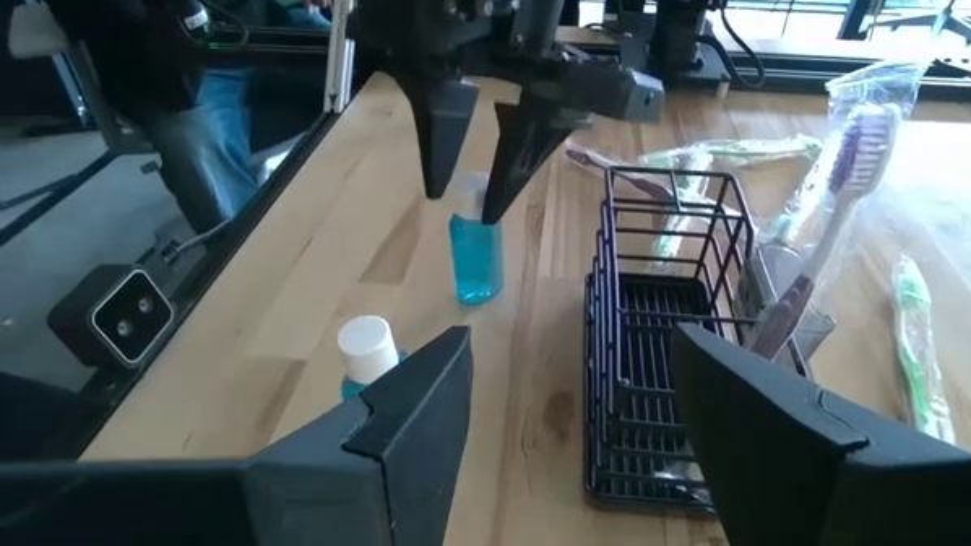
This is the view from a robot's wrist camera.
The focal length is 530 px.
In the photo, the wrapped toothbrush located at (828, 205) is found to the right of the gripper.
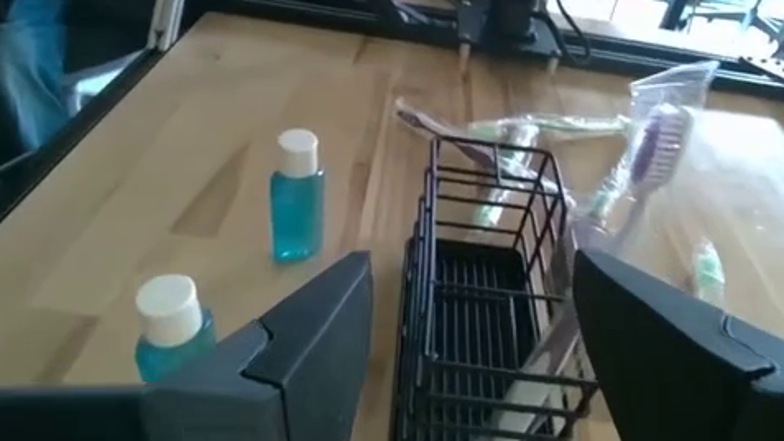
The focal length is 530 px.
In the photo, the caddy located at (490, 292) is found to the right of the gripper.
